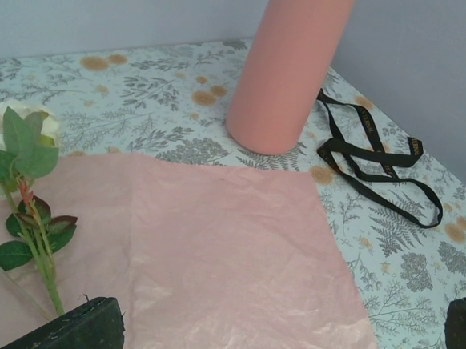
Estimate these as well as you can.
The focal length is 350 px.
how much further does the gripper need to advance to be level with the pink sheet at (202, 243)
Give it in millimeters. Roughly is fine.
277 mm

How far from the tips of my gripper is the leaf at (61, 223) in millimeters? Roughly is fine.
348 mm

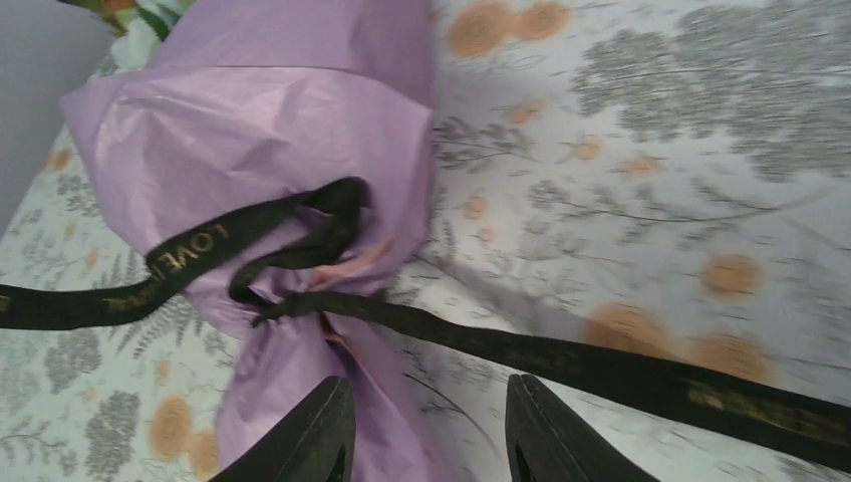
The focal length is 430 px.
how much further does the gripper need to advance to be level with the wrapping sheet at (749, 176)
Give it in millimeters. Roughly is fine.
126 mm

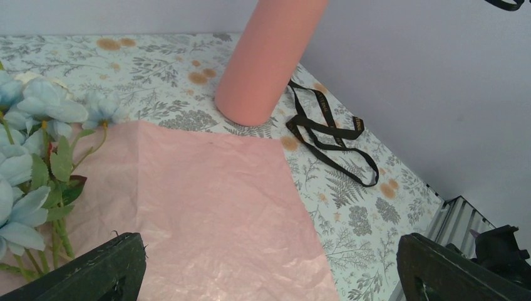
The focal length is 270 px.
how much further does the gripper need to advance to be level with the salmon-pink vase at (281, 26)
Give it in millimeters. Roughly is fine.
369 mm

